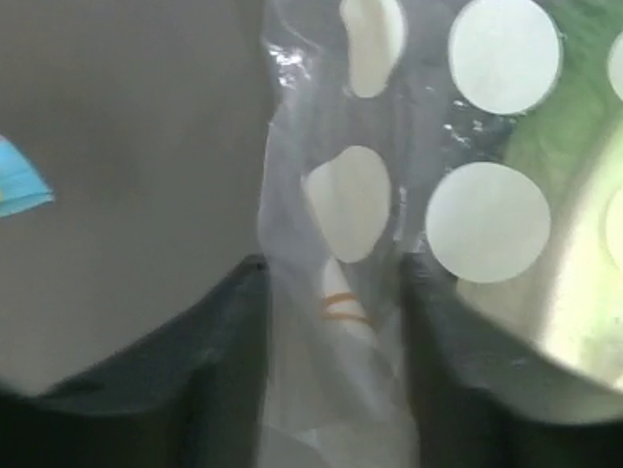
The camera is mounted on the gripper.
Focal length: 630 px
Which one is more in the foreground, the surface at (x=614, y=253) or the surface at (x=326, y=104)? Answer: surface at (x=614, y=253)
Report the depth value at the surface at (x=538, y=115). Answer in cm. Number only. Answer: 15.4
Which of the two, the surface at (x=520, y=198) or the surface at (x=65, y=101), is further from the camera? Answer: surface at (x=65, y=101)
